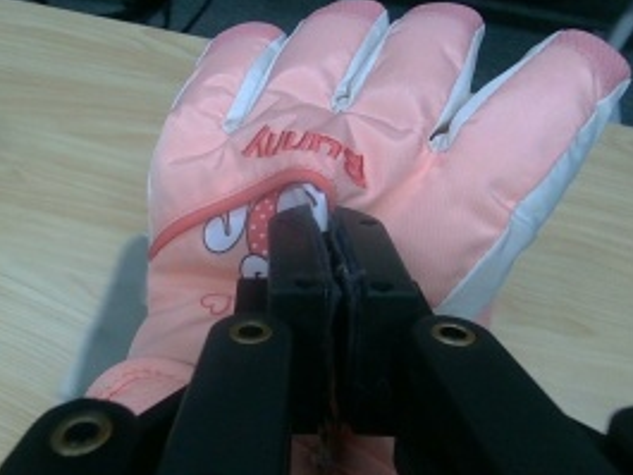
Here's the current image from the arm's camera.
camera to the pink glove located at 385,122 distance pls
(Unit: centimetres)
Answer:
13.8
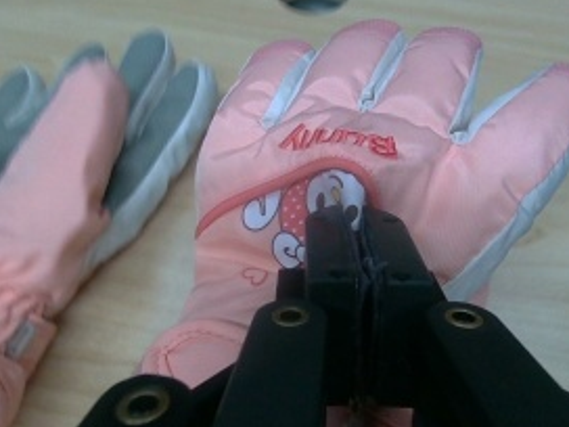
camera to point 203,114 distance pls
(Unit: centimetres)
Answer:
22.1
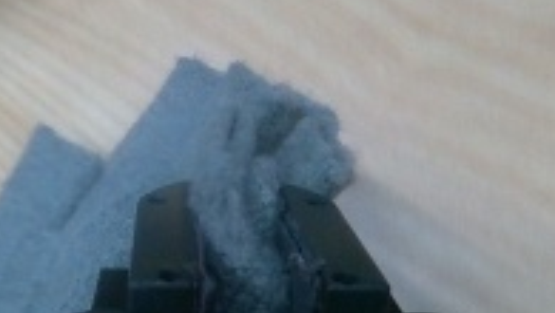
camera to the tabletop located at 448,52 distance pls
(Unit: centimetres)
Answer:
22.0
